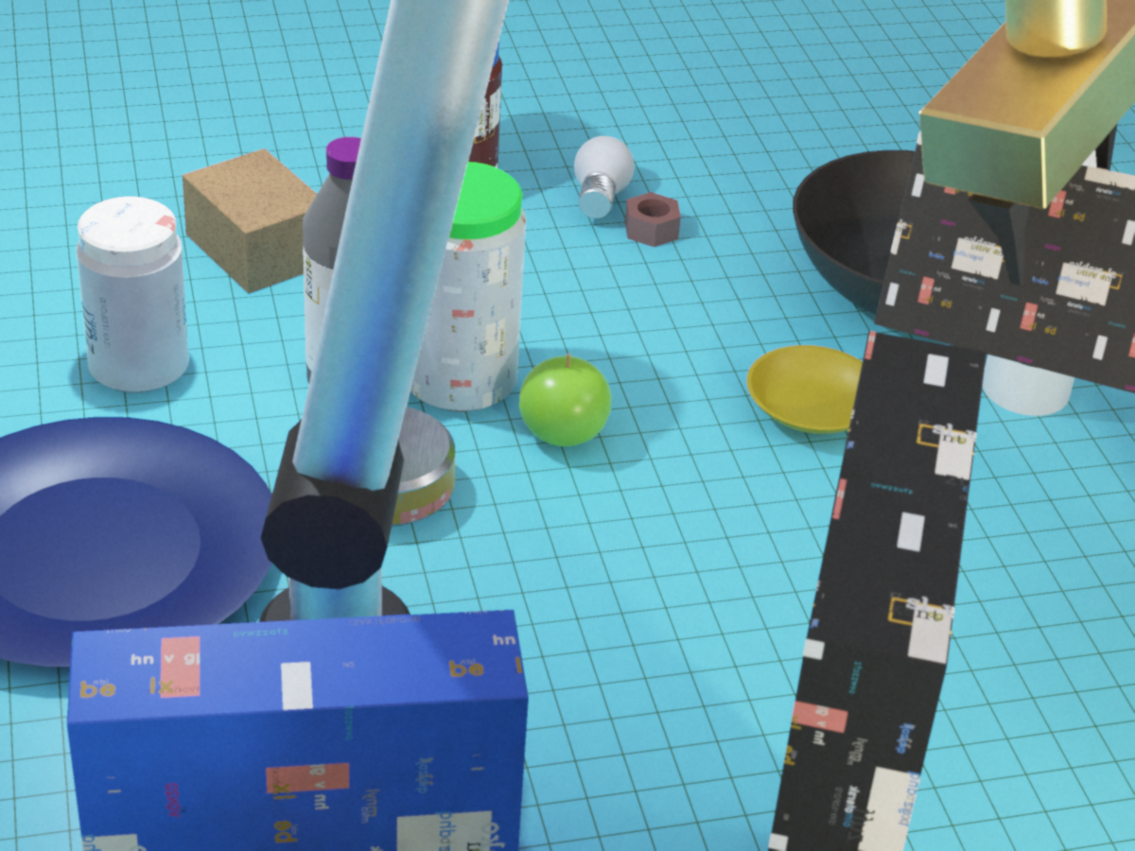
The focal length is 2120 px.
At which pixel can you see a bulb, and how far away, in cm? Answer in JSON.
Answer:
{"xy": [602, 174], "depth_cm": 158.1}

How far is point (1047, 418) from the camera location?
1.438m

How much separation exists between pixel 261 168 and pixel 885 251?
1.519ft

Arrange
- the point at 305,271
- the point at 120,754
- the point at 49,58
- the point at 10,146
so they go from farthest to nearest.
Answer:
the point at 49,58 → the point at 10,146 → the point at 305,271 → the point at 120,754

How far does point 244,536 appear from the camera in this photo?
4.203ft

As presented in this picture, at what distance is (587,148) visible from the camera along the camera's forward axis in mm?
1597

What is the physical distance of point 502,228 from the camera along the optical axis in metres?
1.323

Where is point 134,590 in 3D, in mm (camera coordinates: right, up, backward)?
(-255, -97, -1250)

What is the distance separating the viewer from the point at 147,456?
1336 mm

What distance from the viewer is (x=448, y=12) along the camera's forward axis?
92.4 centimetres

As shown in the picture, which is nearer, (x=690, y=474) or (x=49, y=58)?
(x=690, y=474)

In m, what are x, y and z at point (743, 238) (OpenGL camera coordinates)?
(0.132, 0.140, -1.587)

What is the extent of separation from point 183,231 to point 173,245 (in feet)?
0.668

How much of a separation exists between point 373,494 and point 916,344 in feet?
1.055

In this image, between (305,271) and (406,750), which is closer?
(406,750)

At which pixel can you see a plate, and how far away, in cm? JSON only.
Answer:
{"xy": [122, 531], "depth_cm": 128.9}

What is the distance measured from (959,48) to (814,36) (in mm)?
126

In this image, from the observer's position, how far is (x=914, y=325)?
1.038 meters

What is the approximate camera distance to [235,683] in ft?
3.217
